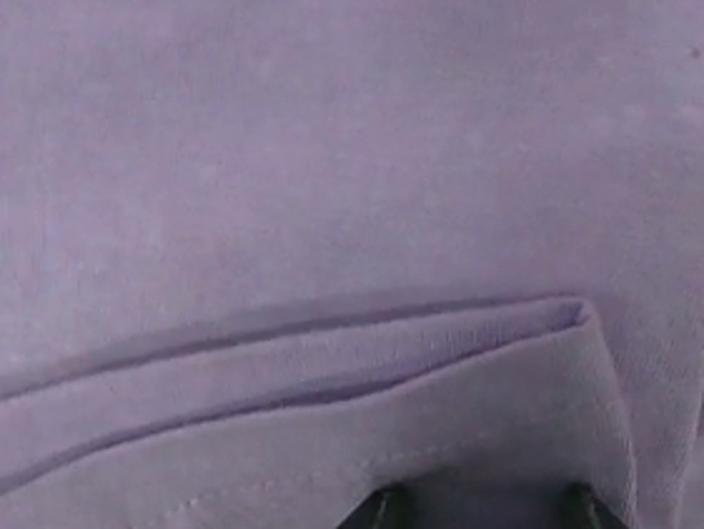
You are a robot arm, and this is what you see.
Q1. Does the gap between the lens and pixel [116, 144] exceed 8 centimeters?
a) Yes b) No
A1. a

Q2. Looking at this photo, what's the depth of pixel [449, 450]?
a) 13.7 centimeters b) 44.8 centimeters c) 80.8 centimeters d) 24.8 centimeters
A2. a

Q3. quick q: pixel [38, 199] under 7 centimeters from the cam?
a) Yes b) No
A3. b

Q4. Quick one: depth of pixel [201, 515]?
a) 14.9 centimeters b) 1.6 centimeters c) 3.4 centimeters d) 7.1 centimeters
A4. a

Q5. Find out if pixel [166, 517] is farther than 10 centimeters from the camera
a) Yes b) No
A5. a

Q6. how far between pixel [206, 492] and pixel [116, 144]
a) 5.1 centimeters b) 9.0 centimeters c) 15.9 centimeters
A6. a

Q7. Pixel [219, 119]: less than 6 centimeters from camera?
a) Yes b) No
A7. b

